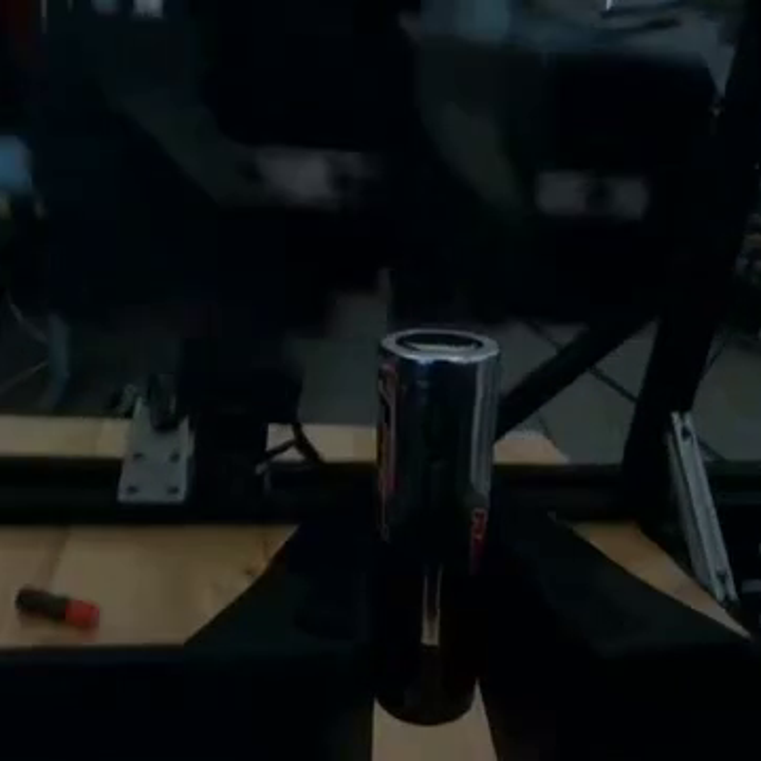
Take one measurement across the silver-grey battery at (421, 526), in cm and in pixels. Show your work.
Actual size: about 1.3 cm
Edge pixels: (377, 525), (485, 529)
Size in the image = sqrt((485 - 377)^2 + (529 - 525)^2) = 108 px
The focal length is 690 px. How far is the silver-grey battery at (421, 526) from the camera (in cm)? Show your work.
Distance from the camera = focal length * actual size / size in the image = 690 * 1.3 / 108 = 8.3 cm
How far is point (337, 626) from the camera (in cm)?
6.1
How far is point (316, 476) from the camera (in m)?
0.575
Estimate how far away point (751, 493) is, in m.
0.651
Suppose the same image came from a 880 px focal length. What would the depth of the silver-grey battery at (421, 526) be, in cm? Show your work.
Distance from the camera = focal length * actual size / size in the image = 880 * 1.3 / 108 = 10.6 cm
